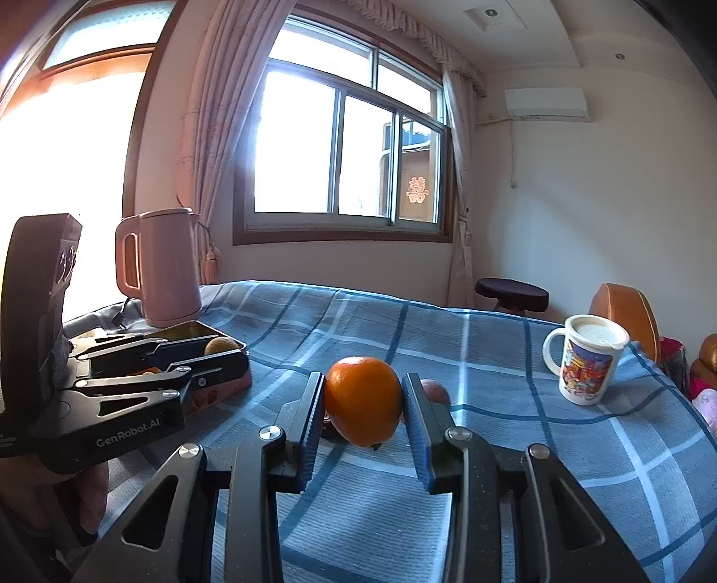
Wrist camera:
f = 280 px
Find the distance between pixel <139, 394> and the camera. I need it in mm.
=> 88 mm or so.
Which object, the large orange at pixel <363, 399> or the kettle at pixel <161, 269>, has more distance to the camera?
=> The kettle is farther.
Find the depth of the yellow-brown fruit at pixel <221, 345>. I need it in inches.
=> 6.5 in from the camera.
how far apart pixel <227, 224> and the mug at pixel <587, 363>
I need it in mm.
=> Estimated: 1332 mm.
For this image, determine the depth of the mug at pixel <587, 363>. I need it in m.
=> The depth is 0.240 m.
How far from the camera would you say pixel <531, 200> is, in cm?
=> I'd estimate 193.3 cm.
